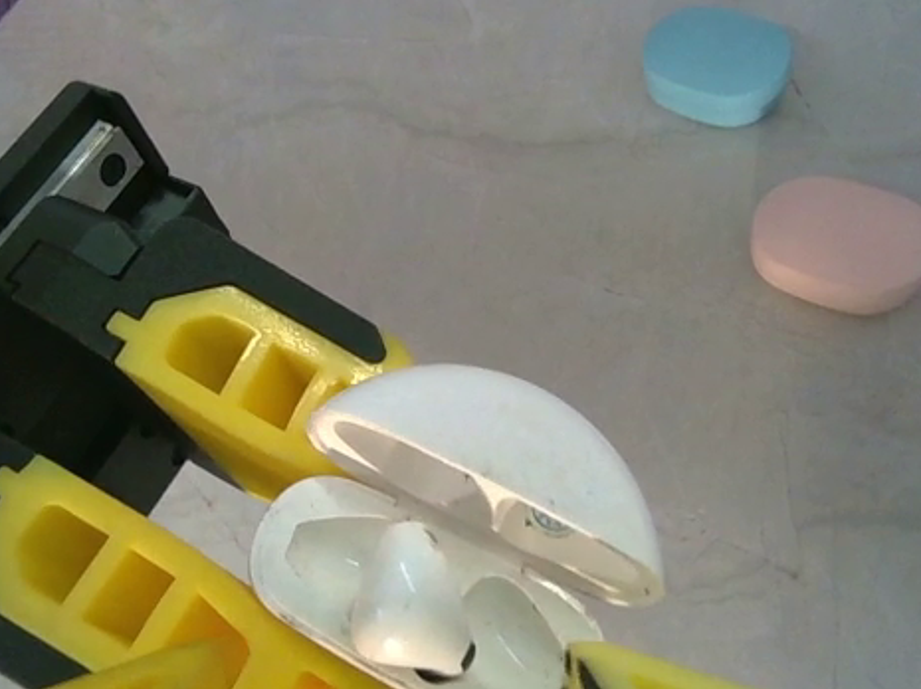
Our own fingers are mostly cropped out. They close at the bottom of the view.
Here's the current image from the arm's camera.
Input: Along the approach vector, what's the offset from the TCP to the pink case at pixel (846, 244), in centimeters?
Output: Approx. 19.6cm.
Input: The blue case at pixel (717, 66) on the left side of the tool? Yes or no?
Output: No.
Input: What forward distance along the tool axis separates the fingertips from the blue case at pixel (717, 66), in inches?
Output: 10.6in in the pointing direction.
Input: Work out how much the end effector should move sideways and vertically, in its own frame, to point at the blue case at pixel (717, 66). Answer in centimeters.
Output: The gripper should go 13.3cm to the right and 5.2cm up.
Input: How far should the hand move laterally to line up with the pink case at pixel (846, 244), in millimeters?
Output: About 159mm to the right, I think.
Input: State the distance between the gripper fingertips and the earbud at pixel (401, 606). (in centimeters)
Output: Something like 1.0cm.
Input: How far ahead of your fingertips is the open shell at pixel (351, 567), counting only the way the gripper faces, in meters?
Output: 0.012m forward.
